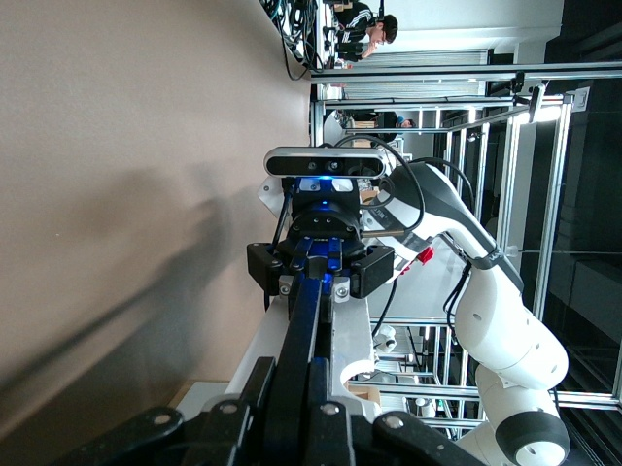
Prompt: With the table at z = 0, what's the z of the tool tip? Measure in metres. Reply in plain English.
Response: The tool tip's height over the table is 0.16 m.

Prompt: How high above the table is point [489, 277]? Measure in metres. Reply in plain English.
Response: Measured up from the table, point [489, 277] is at 0.37 m.

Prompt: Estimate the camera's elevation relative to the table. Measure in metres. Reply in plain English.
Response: The camera is 0.18 m above the table.

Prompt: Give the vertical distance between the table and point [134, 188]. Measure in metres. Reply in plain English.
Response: Measured up from the table, point [134, 188] is at 0.00 m.

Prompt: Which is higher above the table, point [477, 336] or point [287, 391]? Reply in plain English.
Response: The one that's higher is point [477, 336].

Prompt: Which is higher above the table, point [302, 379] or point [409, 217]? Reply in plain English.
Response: The one that's higher is point [409, 217].

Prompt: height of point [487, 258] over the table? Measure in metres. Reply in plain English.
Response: Measured up from the table, point [487, 258] is at 0.37 m.

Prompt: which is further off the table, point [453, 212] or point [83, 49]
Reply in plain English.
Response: The one that's higher is point [453, 212].

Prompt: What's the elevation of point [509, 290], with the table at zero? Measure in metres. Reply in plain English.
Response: Relative to the table, the height of point [509, 290] is 0.40 m.

